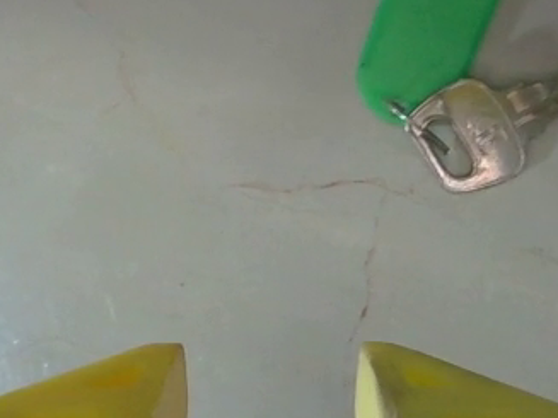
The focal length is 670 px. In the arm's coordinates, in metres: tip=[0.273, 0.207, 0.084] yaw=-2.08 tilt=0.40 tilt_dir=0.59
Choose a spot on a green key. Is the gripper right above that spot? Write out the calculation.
Green key: pixel (437, 11)
Where the gripper would land: (378, 200)
Gap right in the image: about 0.011 m
Gap up in the image: about 0.044 m
Image right, in the arm's axes = (cos(yaw), sin(yaw)) = (cos(-2.08), sin(-2.08)) = (-0.487, -0.873)
Image up, in the arm's axes = (-sin(yaw), cos(yaw)) = (0.873, -0.487)
Move = gap right * image right + gap up * image up = 0.011 * (-0.487, -0.873) + 0.044 * (0.873, -0.487) = (0.033, -0.031) m
Goal = tip + move = (0.273, 0.207) + (0.033, -0.031) = (0.306, 0.176) m
Length of the move = sqrt(0.033^2 + (-0.031)^2) = 0.045 m
Lined up (within 0.02 m)? 0.045 >= 0.02, so no
